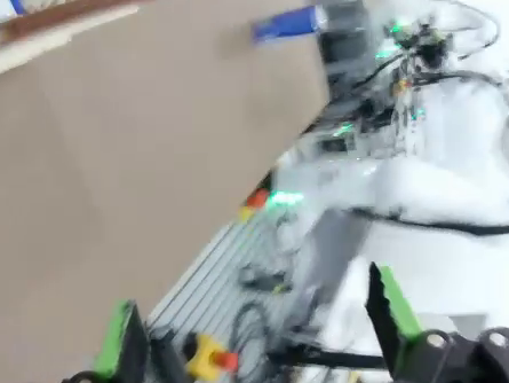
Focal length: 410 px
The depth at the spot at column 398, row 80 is 2.81m.
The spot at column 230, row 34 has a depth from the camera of 0.69m.
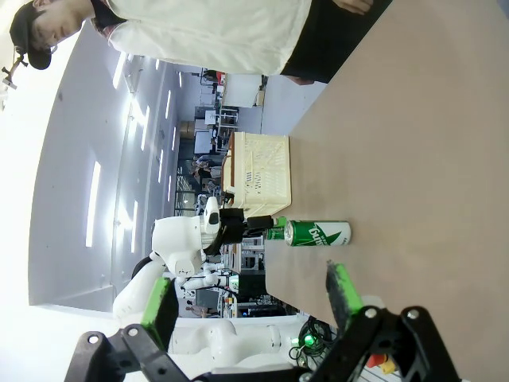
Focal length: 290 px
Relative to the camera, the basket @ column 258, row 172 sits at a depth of 0.95m.
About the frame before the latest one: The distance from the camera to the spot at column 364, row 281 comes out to 1.48m.
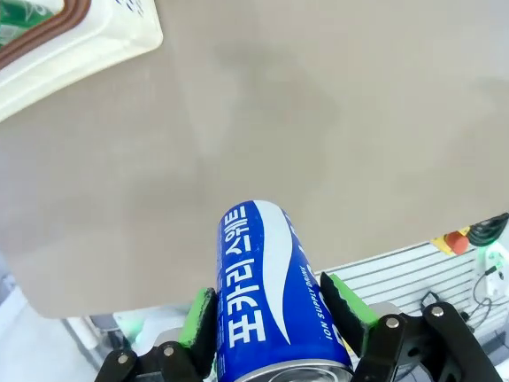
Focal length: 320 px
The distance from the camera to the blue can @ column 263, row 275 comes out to 0.13m.
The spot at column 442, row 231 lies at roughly 0.44m from the camera.
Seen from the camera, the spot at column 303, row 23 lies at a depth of 0.34m.
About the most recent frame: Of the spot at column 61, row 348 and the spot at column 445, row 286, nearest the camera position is the spot at column 445, row 286.
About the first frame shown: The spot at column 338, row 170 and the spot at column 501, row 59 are 3.93m apart.
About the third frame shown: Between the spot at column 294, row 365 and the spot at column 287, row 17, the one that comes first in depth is the spot at column 294, row 365.
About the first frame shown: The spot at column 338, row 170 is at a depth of 1.00m.
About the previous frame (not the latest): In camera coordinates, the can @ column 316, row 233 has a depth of 0.56m.
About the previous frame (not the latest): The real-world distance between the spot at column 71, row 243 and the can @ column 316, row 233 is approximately 2.71m.
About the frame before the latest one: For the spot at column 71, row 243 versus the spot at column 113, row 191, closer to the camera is the spot at column 71, row 243.
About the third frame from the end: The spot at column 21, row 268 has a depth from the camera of 0.36m.
